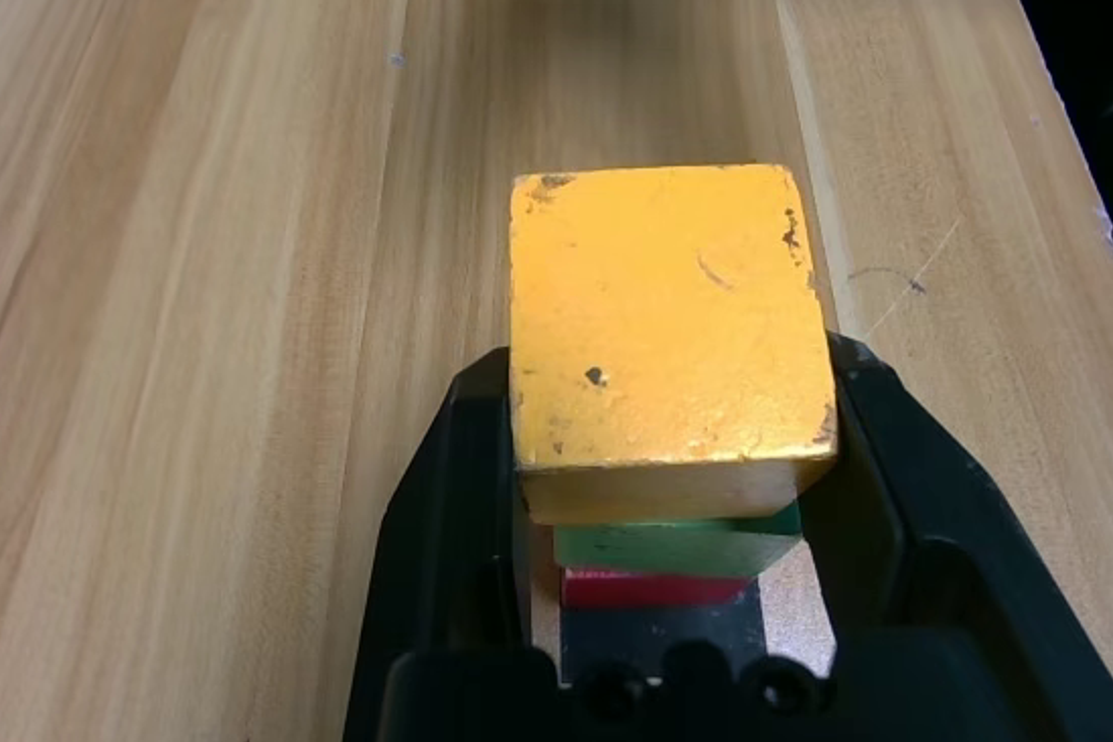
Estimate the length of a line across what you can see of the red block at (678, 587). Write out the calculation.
Real size ~ 3.7 cm
Edges: (562, 587), (743, 587)
Apparent size = 743 - 562 = 181 px
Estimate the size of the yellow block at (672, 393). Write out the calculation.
Real size ~ 5.1 cm
Edges: (663, 169), (678, 518)
Apparent size = sqrt((678 - 663)**2 + (518 - 169)**2) = 349 px
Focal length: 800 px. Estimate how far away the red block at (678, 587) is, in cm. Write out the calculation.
Distance from the camera = focal length * real size / apparent size = 800 * 3.7 / 181 = 16.4 cm
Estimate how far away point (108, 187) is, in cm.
24.3
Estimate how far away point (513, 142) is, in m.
0.26
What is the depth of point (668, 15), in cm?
29.1
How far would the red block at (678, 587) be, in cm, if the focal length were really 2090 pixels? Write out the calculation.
Distance from the camera = focal length * real size / apparent size = 2090 * 3.7 / 181 = 42.7 cm
